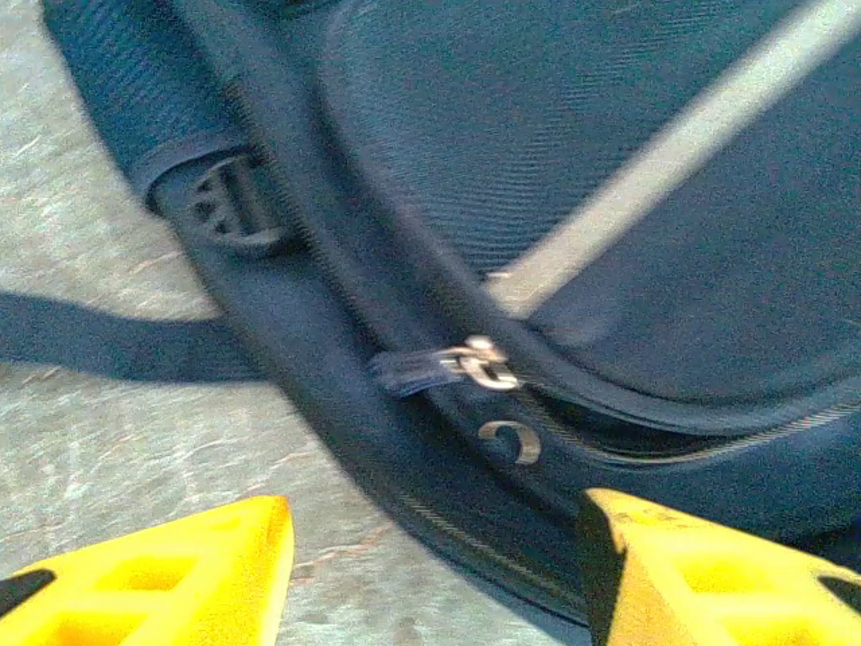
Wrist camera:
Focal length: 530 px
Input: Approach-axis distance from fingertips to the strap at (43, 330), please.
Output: Something like 9.7 centimetres.
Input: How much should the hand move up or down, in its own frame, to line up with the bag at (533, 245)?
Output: Move 3.5 centimetres up.
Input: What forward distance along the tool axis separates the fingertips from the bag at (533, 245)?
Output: Close to 4.9 centimetres.
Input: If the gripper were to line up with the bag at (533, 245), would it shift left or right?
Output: From what I can see, right.
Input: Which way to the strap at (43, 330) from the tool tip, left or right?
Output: Looks like left.
